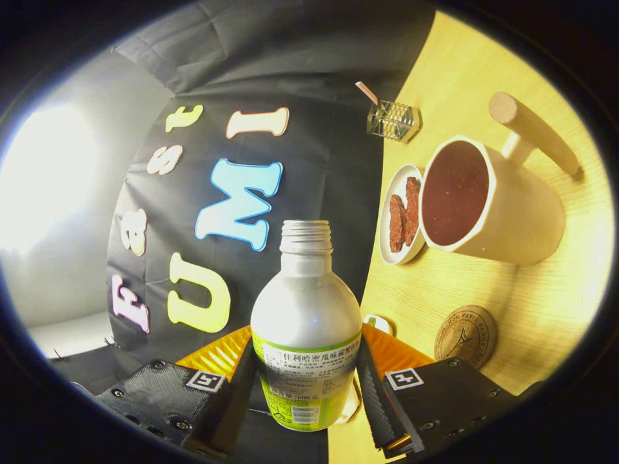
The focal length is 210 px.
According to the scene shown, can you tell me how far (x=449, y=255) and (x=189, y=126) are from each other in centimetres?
112.6

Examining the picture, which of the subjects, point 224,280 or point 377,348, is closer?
point 377,348

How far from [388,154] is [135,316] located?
1.29 metres

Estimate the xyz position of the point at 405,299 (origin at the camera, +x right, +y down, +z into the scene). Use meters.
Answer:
(0.143, 0.114, 0.274)

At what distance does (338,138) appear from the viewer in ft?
2.24

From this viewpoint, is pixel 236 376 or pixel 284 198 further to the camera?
pixel 284 198

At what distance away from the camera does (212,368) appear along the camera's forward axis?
0.07 metres

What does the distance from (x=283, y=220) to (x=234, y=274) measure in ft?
0.85

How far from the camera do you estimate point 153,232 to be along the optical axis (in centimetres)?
70.9

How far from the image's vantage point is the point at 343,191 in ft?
2.14

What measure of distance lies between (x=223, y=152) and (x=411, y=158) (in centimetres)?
66.5

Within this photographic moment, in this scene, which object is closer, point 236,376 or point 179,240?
point 236,376

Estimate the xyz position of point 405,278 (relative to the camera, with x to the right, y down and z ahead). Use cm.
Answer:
(14.8, 8.1, 29.4)

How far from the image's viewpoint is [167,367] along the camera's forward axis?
59 millimetres

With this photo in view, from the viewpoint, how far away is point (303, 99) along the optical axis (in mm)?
729

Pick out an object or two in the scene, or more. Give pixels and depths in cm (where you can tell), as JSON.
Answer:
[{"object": "table", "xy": [534, 310]}, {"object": "small white dish", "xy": [394, 187], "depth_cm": 39.6}, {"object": "cup", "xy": [488, 202]}, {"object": "round coaster", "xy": [465, 337], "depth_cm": 13.3}]

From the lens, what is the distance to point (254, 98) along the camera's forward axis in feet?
2.49

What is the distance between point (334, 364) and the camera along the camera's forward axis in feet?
0.29
